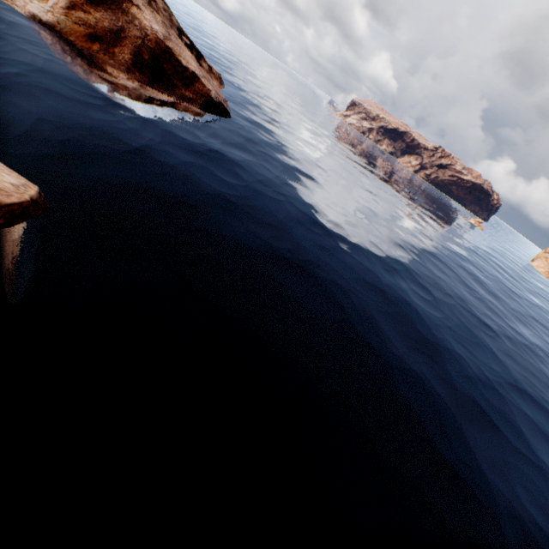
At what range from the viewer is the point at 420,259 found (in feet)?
107

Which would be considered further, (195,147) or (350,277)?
(195,147)

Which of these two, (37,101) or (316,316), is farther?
(37,101)

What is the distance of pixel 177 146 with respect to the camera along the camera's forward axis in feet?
68.1

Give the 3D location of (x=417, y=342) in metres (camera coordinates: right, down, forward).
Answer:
(9.40, 4.49, 18.06)

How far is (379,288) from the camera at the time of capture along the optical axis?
21.0 meters

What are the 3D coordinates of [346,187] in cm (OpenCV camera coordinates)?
(1048, -1259, 3969)

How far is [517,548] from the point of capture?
10.6 metres

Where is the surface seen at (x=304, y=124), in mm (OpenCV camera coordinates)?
(6762, -34201, 62719)

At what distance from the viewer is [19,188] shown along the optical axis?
8.01 meters

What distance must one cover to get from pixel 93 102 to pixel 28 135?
7.73m

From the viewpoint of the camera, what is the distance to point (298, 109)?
3088 inches

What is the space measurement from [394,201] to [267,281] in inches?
1803

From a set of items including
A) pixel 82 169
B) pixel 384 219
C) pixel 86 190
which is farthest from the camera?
pixel 384 219

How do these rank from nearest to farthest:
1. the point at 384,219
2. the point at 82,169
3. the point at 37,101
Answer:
the point at 82,169, the point at 37,101, the point at 384,219

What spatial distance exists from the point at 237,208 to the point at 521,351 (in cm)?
3099

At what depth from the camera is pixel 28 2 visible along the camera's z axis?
78.2ft

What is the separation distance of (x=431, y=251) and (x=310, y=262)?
2781 cm

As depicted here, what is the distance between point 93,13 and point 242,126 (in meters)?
16.4

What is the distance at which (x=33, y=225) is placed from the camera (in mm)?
9953

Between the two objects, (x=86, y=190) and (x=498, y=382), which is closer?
(x=86, y=190)

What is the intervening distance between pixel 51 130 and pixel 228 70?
62243 millimetres

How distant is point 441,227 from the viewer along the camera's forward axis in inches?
2263
